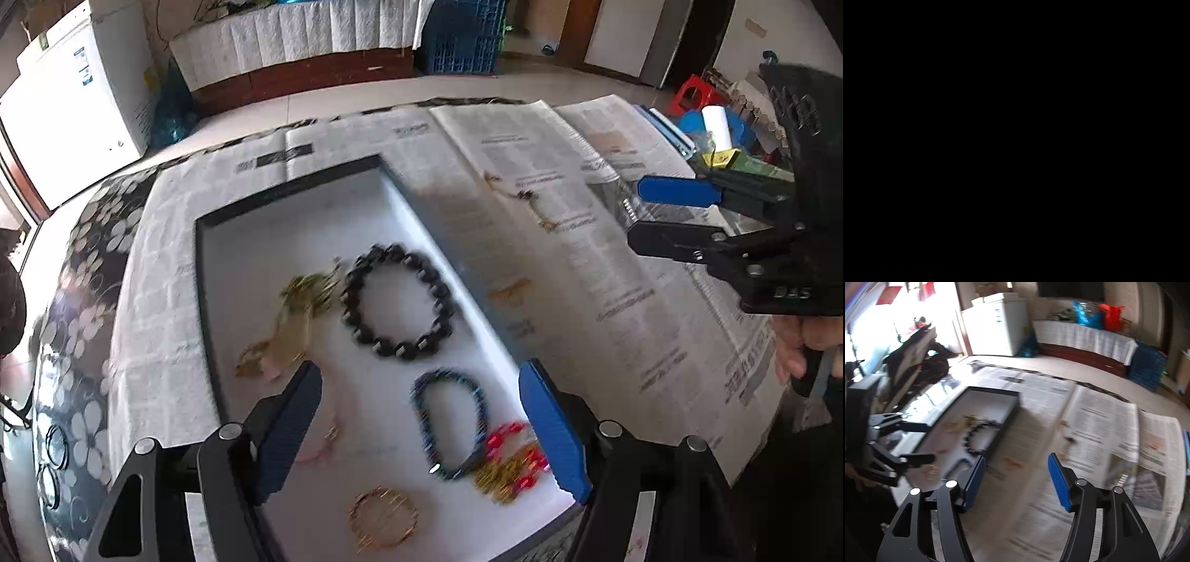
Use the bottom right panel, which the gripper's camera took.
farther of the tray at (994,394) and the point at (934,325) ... the point at (934,325)
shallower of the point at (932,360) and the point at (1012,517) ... the point at (1012,517)
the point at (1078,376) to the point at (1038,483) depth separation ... 97.2 cm
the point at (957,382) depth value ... 47.1 cm
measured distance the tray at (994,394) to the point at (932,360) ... 138.7 cm
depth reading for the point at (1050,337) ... 133.3 cm
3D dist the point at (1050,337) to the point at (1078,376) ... 63.3 cm
